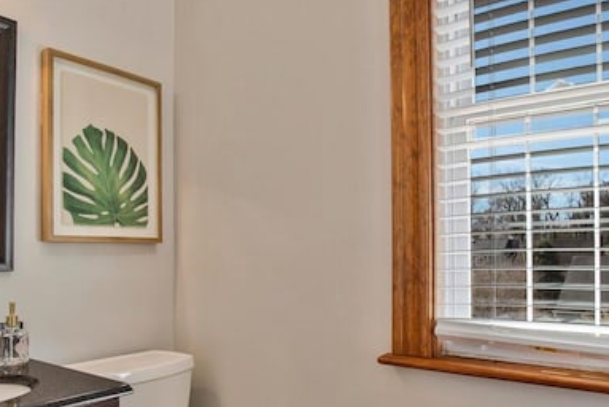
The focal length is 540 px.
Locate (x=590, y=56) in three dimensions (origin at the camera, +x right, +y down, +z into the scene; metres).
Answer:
(0.70, -0.36, 1.39)

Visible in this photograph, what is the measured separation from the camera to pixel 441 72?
159 cm

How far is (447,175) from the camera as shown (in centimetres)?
157

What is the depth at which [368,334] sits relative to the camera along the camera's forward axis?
163 cm

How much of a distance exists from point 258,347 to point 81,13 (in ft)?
4.19

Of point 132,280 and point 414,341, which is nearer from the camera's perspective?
point 414,341

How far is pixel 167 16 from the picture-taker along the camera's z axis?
2.16 metres

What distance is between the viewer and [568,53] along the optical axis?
1.42 meters

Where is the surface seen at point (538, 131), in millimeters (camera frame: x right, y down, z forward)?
(602, -184, 1446)

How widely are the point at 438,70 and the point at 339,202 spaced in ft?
1.56

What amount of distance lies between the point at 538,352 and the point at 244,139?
3.76 ft

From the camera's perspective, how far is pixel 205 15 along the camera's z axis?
2.09 metres

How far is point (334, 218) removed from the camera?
1.71 m

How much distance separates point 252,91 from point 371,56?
46 cm

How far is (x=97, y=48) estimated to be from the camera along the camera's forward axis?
1.89 meters

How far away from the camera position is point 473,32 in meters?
1.55

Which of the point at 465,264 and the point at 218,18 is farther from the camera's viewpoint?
the point at 218,18

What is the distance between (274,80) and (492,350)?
3.58ft

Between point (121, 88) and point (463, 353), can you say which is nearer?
point (463, 353)

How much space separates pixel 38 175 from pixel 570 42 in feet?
5.09

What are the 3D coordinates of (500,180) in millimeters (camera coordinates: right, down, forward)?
(524, -59, 1493)
